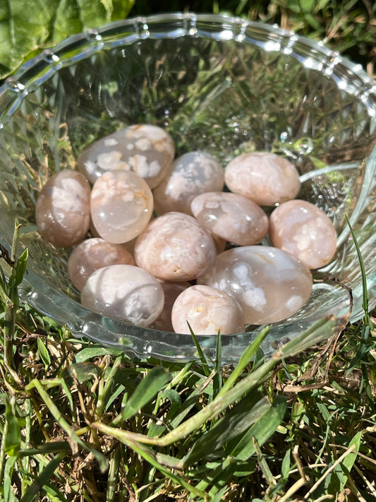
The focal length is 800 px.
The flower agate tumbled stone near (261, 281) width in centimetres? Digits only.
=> 2.9
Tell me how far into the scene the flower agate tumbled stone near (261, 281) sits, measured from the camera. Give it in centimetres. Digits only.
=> 28.7
